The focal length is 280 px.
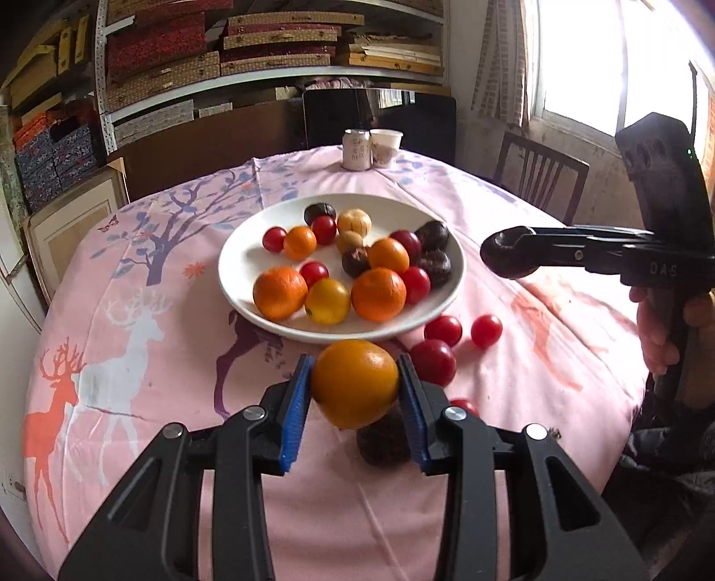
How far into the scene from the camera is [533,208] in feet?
1.428

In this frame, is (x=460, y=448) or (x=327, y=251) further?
(x=327, y=251)

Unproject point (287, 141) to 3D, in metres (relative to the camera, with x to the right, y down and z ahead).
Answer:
(-0.310, -0.713, 1.121)

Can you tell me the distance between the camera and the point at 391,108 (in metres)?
1.198

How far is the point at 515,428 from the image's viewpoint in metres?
0.159

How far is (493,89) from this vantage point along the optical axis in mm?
1077

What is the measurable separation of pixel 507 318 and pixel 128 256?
0.530m

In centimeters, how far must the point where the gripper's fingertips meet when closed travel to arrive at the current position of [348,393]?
3.4

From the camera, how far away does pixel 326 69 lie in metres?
1.027

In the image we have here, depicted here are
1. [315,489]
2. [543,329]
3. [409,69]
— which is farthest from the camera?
[409,69]

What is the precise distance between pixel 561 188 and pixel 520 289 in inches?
31.18

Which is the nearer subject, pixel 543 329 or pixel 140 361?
pixel 140 361

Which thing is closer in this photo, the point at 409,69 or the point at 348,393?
the point at 348,393

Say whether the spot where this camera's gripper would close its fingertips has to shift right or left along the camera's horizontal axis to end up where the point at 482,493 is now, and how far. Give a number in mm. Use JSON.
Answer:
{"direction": "right", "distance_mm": 30}

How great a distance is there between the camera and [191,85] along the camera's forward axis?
764 mm

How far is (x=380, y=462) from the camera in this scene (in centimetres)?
15.1

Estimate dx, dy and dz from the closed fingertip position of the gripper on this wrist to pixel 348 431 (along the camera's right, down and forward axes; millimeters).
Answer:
(-3, 59, 40)

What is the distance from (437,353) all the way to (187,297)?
25.7cm

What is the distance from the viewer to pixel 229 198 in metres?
0.475

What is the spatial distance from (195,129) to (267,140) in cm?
34.4

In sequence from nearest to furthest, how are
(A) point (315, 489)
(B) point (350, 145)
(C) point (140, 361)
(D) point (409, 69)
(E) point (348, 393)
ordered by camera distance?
(E) point (348, 393)
(A) point (315, 489)
(C) point (140, 361)
(B) point (350, 145)
(D) point (409, 69)

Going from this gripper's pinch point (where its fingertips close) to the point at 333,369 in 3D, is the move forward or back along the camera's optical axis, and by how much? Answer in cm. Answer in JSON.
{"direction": "back", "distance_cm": 2.9}

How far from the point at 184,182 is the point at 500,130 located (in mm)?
1688

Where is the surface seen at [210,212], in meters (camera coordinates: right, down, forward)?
(-0.257, -0.148, 0.432)

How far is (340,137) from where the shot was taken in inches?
46.10

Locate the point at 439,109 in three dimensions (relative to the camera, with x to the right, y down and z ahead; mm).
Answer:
(508, -1088, 1299)

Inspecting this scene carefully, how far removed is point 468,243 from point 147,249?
48.0cm
